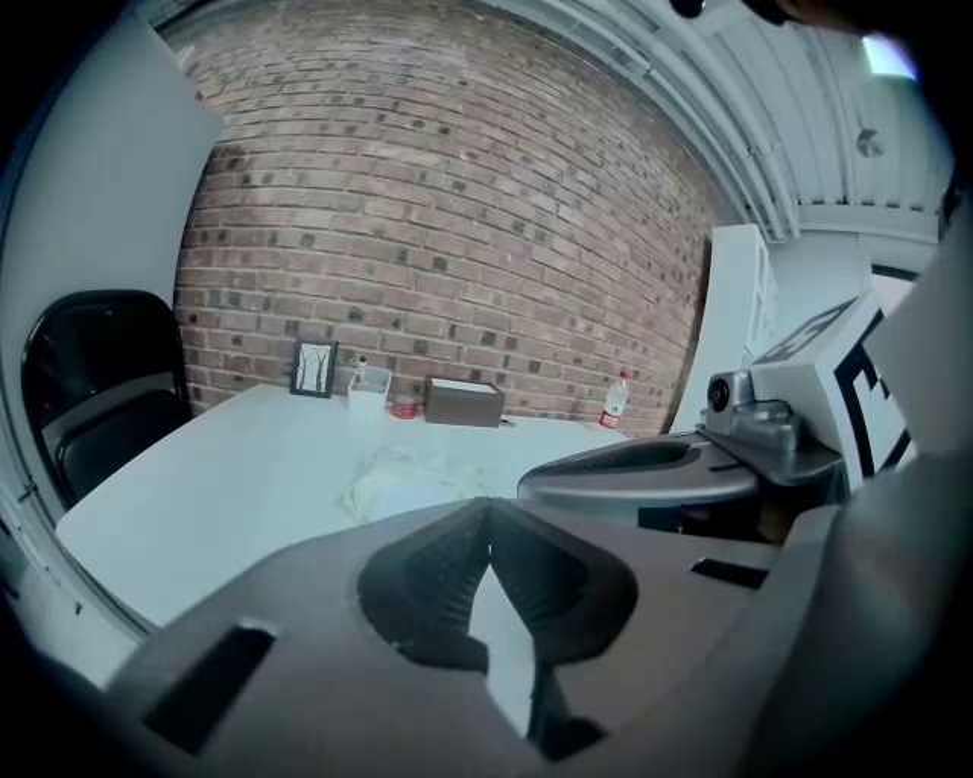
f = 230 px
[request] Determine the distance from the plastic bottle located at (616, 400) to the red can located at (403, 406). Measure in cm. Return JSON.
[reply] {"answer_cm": 65}
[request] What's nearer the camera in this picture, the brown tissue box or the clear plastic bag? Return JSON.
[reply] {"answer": "clear plastic bag"}
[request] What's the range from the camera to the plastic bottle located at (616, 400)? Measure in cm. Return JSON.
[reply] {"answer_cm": 69}
